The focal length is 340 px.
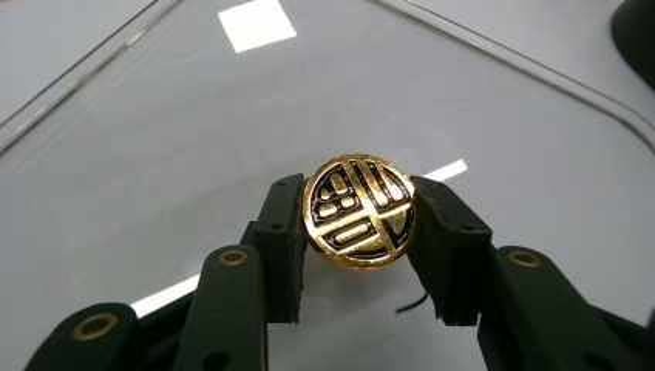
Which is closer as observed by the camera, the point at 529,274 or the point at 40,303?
the point at 529,274

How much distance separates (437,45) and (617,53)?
104 mm

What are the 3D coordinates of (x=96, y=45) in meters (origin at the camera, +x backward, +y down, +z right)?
(-0.146, -0.061, -0.101)

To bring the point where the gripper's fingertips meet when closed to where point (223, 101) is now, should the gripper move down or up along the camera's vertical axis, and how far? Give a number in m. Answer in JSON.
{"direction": "up", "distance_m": 0.043}

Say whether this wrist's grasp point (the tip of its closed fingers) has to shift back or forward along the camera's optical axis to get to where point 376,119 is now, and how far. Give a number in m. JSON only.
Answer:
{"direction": "forward", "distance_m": 0.033}

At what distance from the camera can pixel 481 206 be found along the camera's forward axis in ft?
0.444

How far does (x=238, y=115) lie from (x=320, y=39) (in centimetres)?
5.8

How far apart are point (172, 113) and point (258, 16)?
0.067 metres

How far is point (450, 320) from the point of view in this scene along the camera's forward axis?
0.076 metres

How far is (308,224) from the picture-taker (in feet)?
0.285

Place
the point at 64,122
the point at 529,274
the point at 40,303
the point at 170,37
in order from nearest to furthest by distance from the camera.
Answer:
the point at 529,274, the point at 40,303, the point at 64,122, the point at 170,37

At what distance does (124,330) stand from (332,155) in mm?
97

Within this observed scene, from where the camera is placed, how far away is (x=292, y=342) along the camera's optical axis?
10.8 cm

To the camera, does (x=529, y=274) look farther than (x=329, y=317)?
No

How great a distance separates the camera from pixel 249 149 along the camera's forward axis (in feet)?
0.439

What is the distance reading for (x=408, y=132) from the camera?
14.6 centimetres

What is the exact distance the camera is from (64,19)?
149mm

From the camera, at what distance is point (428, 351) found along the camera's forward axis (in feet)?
0.366

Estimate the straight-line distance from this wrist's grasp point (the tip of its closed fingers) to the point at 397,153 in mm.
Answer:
40

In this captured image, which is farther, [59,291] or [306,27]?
[306,27]

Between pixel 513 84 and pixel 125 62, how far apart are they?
0.180 m

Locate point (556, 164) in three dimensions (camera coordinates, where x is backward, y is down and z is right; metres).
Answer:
(-0.148, -0.009, 0.102)

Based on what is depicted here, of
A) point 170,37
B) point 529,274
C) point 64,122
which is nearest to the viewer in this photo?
point 529,274

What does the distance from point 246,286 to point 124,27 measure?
5.91 inches

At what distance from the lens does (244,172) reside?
130 mm

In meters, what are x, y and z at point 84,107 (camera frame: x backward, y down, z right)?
(-0.133, -0.031, -0.098)

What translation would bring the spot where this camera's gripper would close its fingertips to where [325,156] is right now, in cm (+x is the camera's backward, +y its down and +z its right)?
(-2.3, -1.9, -1.1)
